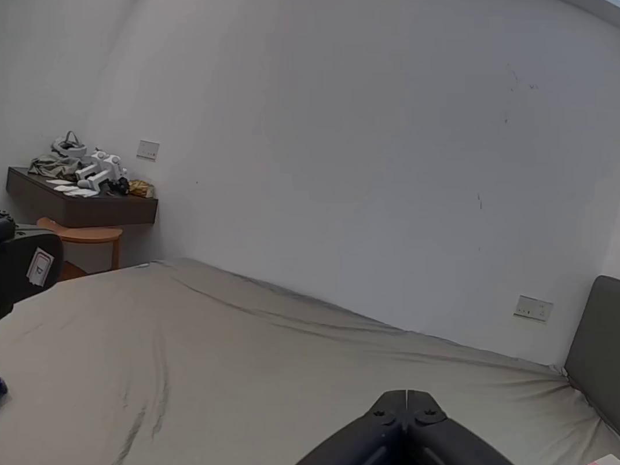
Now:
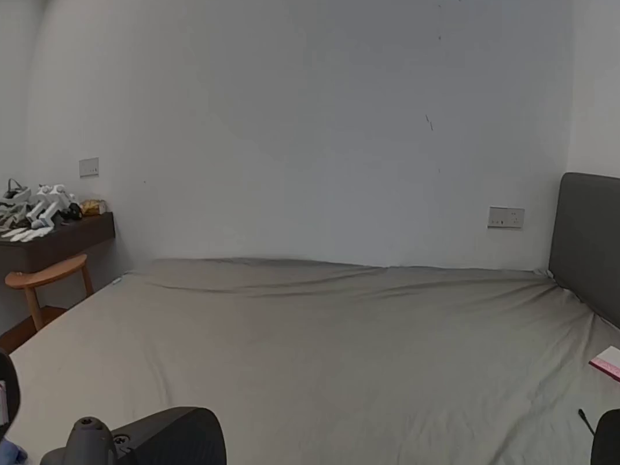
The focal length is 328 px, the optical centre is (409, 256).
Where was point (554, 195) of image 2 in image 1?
[584, 295]
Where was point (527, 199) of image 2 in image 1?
[557, 295]
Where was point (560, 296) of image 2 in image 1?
[570, 396]
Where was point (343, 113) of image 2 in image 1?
[401, 173]
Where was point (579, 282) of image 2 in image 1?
[591, 386]
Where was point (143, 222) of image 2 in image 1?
[184, 219]
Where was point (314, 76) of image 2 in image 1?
[382, 131]
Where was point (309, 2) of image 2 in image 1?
[393, 59]
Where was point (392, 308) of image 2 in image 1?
[403, 372]
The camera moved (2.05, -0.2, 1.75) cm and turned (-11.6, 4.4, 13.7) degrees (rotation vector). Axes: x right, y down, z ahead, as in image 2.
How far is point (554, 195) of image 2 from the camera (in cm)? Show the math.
Same point in image 1: (584, 295)
Lens distortion: too large to triangulate
Estimated depth: about 146.6 cm
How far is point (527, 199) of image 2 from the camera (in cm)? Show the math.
Same point in image 1: (557, 295)
Lens distortion: too large to triangulate
Estimated depth: about 145.9 cm
